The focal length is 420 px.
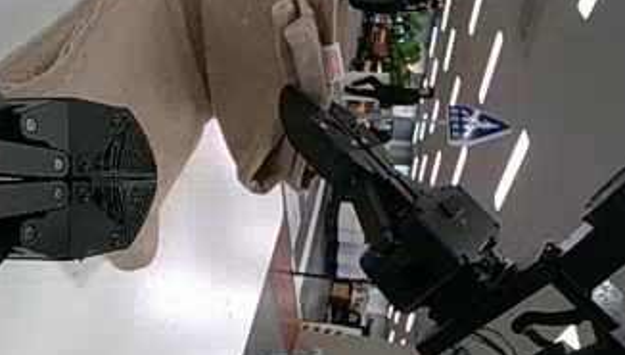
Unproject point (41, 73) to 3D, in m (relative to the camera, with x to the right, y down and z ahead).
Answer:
(-0.151, -0.058, 0.224)

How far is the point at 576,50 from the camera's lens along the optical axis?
3.970 m

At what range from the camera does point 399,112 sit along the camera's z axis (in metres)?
8.536

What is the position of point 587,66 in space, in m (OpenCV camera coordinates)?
(2.429, -0.984, 3.742)

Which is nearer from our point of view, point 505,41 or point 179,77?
point 179,77

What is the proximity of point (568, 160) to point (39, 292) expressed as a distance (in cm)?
446.6

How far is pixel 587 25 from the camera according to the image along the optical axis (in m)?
3.776

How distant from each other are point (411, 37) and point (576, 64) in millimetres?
6415

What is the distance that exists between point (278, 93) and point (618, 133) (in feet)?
12.281

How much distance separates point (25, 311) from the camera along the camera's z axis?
248 millimetres

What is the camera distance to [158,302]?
0.416 m

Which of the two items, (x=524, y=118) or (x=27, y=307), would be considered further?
(x=524, y=118)

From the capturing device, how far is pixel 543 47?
15.343ft

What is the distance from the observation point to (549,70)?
4.476 m

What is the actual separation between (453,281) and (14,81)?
0.846ft

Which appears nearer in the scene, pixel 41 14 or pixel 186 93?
pixel 41 14

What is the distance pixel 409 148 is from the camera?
8.852 m

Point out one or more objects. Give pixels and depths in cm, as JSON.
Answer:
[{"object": "towel", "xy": [246, 41], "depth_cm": 29.2}]
